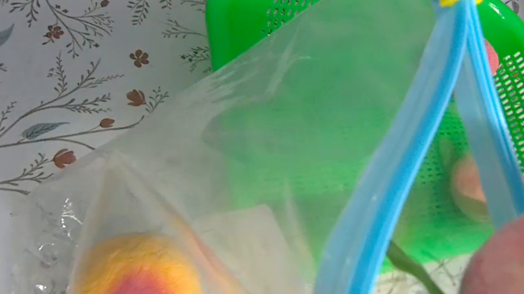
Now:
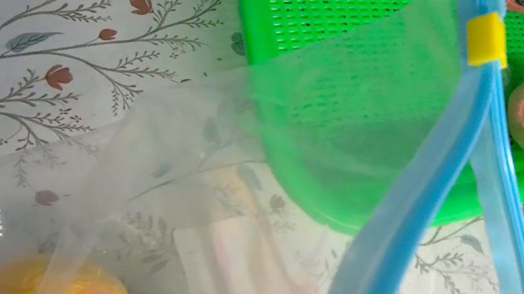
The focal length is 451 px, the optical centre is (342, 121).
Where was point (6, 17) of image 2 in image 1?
[23, 111]
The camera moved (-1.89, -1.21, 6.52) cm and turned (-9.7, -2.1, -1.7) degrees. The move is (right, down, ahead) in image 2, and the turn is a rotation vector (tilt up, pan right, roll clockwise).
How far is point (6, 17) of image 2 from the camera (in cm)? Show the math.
Same point in image 1: (23, 111)
Lens distortion: small, but non-square pixels can throw off triangulation
Estimated depth ≈ 29.3 cm
